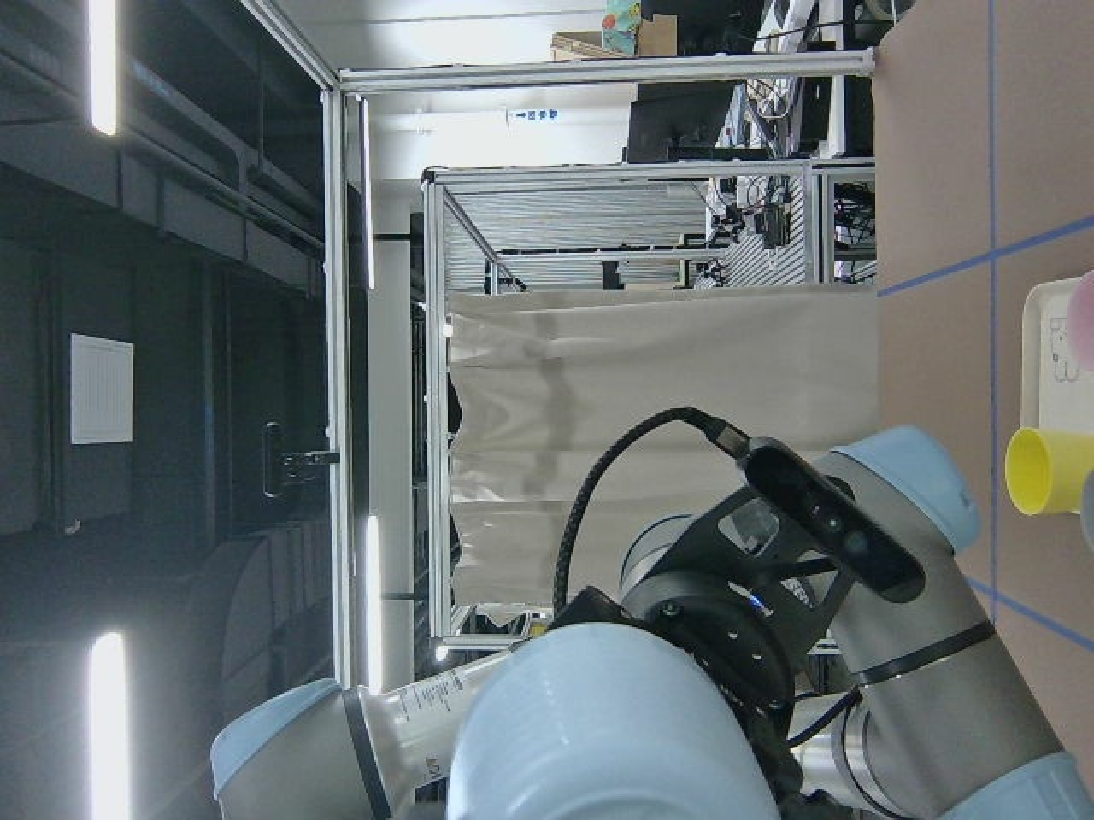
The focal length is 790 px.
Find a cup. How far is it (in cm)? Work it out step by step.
Pixel: (1050, 462)
Endpoints: (1049, 431), (1049, 513)
Span in the image = 513 - 431 = 82 px
Actual span ≈ 6.9 cm
Depth = focal length × actual span / span in the image = 790 × 6.9 / 82 = 66.5 cm
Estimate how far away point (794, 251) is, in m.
2.02
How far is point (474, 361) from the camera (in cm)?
195.1
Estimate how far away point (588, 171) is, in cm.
210.5
